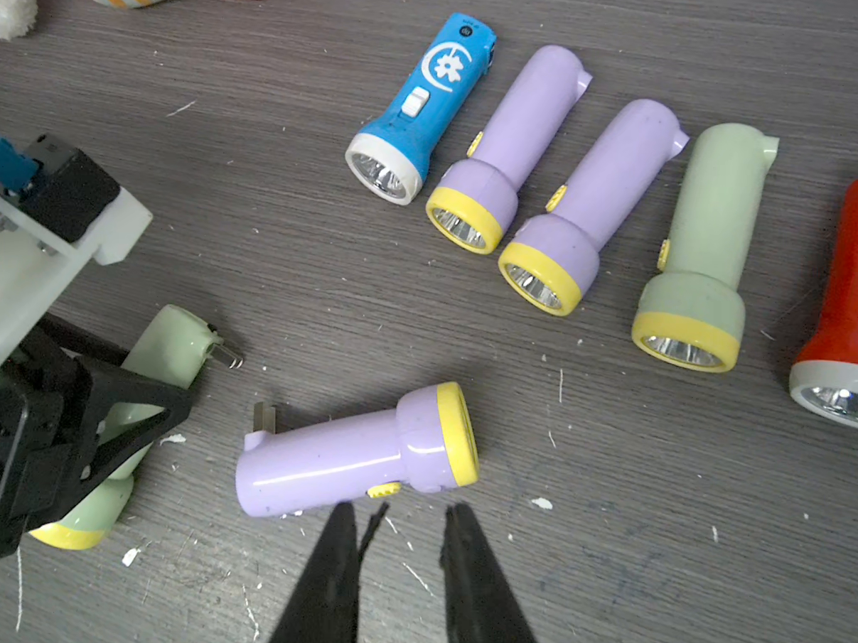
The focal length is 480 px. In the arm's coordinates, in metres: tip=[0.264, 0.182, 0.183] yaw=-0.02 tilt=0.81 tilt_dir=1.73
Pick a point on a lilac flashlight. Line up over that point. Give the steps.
Lilac flashlight: at (325, 464)
Going straight down, the gripper lands at: (466, 472)
Offset right in the picture ≈ -0.068 m
Offset up in the picture ≈ 0.002 m
Picture right, in the arm's axes = (cos(yaw), sin(yaw)) = (cos(-0.02), sin(-0.02)) = (1.000, -0.020)
Picture up, in the arm's axes = (-sin(yaw), cos(yaw)) = (0.020, 1.000)
Move = offset right * picture right + offset up * picture up = -0.068 * (1.000, -0.020) + 0.002 * (0.020, 1.000) = (-0.068, 0.003) m
New position = tip + move = (0.264, 0.182) + (-0.068, 0.003) = (0.196, 0.185) m
Length of the move = sqrt((-0.068)^2 + 0.003^2) = 0.068 m
Lined up already (within 0.02 m)? 0.068 >= 0.02, so no
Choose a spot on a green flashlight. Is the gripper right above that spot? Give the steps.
Green flashlight: at (690, 312)
Going straight down, the gripper lands at: (466, 472)
Offset right in the picture ≈ 0.104 m
Offset up in the picture ≈ 0.065 m
Picture right, in the arm's axes = (cos(yaw), sin(yaw)) = (cos(-0.02), sin(-0.02)) = (1.000, -0.020)
Picture up, in the arm's axes = (-sin(yaw), cos(yaw)) = (0.020, 1.000)
Move = offset right * picture right + offset up * picture up = 0.104 * (1.000, -0.020) + 0.065 * (0.020, 1.000) = (0.105, 0.063) m
New position = tip + move = (0.264, 0.182) + (0.105, 0.063) = (0.369, 0.245) m
Length of the move = sqrt(0.105^2 + 0.063^2) = 0.122 m
Lined up (within 0.02 m)? 0.122 >= 0.02, so no
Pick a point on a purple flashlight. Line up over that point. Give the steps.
Purple flashlight: at (472, 203)
Going straight down, the gripper lands at: (466, 472)
Offset right in the picture ≈ 0.007 m
Offset up in the picture ≈ 0.120 m
Picture right, in the arm's axes = (cos(yaw), sin(yaw)) = (cos(-0.02), sin(-0.02)) = (1.000, -0.020)
Picture up, in the arm's axes = (-sin(yaw), cos(yaw)) = (0.020, 1.000)
Move = offset right * picture right + offset up * picture up = 0.007 * (1.000, -0.020) + 0.120 * (0.020, 1.000) = (0.009, 0.120) m
New position = tip + move = (0.264, 0.182) + (0.009, 0.120) = (0.273, 0.302) m
Length of the move = sqrt(0.009^2 + 0.120^2) = 0.120 m
Lined up already (within 0.02 m)? 0.120 >= 0.02, so no
